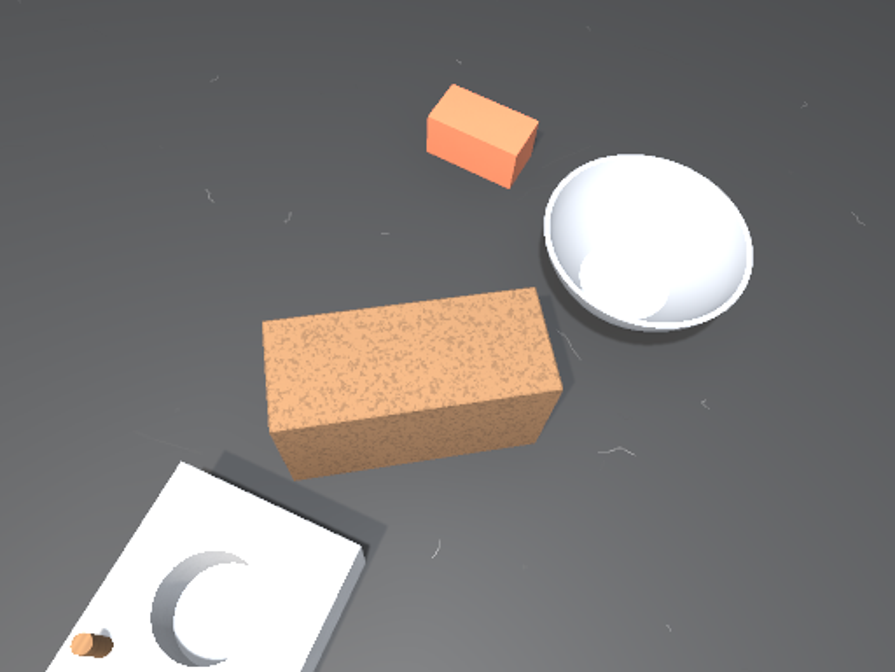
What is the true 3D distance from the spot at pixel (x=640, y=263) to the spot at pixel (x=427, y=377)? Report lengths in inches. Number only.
6
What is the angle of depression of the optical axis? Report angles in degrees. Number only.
63
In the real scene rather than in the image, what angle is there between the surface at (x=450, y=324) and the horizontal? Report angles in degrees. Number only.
0
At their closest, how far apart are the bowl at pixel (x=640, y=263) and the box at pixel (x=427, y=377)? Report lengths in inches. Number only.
1
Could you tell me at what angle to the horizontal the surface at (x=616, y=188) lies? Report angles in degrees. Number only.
61
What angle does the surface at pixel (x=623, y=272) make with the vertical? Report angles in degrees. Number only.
90
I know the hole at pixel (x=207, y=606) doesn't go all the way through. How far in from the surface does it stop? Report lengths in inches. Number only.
1
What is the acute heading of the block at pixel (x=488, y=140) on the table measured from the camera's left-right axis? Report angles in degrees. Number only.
28
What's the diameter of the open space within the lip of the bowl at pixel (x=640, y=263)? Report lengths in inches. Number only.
4
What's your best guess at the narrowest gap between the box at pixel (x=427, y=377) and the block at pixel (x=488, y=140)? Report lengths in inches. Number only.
4
